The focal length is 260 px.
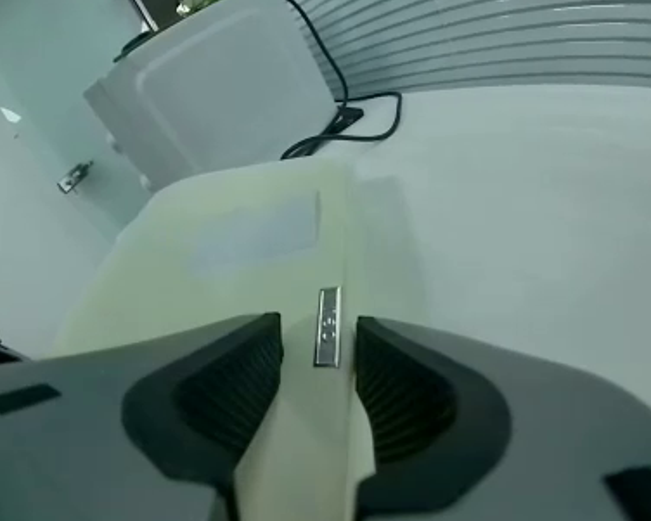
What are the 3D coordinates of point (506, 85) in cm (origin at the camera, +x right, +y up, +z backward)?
(26.0, 22.8, -26.8)

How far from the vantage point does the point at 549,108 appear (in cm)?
20.8

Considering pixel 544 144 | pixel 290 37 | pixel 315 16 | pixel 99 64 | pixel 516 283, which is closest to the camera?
pixel 516 283

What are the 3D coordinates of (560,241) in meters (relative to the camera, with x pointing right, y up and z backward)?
(0.162, 0.004, -0.148)

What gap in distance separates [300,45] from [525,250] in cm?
36.6

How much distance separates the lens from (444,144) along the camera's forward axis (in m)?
0.259

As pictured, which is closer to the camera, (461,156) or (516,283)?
(516,283)

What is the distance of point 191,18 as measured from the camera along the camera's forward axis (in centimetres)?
20.8

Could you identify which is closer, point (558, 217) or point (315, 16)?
point (558, 217)

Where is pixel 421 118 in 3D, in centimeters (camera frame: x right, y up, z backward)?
(13.5, 18.9, -31.0)

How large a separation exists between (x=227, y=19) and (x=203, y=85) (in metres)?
0.094

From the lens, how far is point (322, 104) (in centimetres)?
34.9

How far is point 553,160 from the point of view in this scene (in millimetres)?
179

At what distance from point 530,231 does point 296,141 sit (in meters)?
0.320

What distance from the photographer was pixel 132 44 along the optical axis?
252 mm

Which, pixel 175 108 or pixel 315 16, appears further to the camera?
pixel 315 16

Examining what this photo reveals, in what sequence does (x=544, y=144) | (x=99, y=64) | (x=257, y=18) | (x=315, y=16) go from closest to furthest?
(x=544, y=144) → (x=257, y=18) → (x=315, y=16) → (x=99, y=64)

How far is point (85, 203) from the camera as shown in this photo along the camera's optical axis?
1.053m

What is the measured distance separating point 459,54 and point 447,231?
0.304 meters

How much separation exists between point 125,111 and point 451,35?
46.1cm

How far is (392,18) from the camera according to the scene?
0.295 m

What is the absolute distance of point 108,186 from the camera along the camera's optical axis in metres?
1.093

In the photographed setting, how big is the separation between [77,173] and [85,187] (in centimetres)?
10.3
